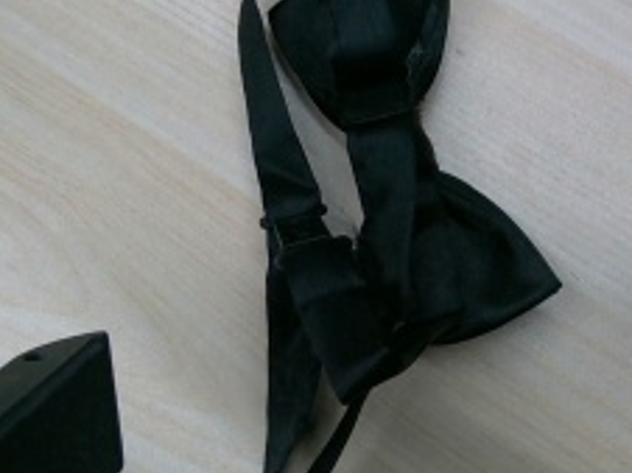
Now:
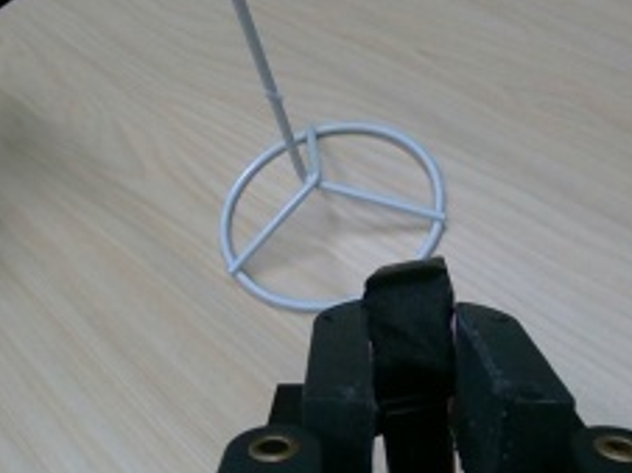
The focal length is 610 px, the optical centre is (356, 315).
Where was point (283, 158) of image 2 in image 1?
out of view
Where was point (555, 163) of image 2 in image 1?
out of view
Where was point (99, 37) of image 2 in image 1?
out of view
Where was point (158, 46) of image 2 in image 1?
out of view
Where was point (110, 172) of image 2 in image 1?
out of view
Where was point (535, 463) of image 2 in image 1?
on the gripper
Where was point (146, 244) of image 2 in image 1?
out of view
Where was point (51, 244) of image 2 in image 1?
out of view
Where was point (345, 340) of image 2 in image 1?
on the gripper
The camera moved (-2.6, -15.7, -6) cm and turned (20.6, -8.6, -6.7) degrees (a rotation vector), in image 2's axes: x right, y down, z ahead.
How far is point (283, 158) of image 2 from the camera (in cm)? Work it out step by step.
Match in image 1: out of view, so can't triangulate
Depth by eye ~ 39.6 cm
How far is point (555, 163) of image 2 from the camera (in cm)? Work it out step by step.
Match in image 1: out of view, so can't triangulate
Depth by eye ~ 35.2 cm
